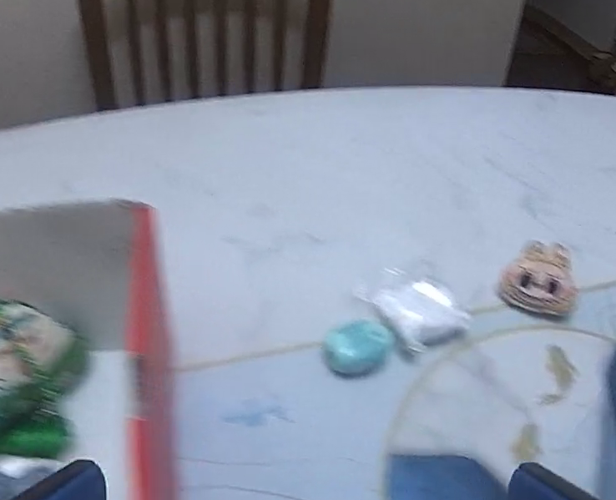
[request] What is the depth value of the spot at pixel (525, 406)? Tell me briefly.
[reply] Roughly 345 mm.
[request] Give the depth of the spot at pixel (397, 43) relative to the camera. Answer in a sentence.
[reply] It's 1334 mm away.
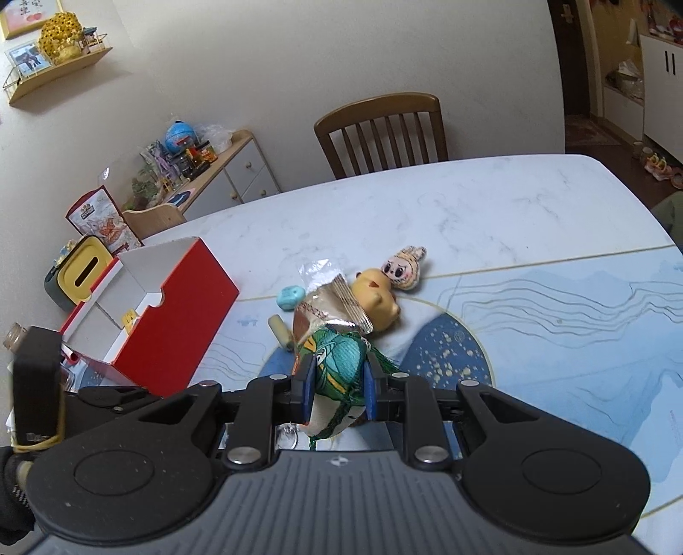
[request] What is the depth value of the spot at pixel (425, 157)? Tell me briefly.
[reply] Roughly 1058 mm.
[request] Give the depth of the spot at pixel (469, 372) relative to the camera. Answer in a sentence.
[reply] It's 264 mm away.
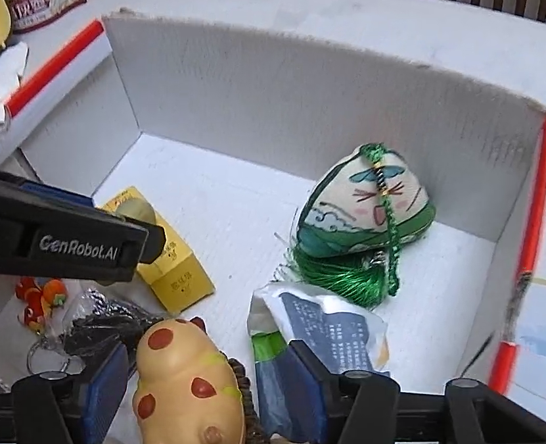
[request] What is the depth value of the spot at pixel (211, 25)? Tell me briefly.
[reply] Roughly 264 mm.
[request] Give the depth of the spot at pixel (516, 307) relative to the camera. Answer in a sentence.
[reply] It's 159 mm away.
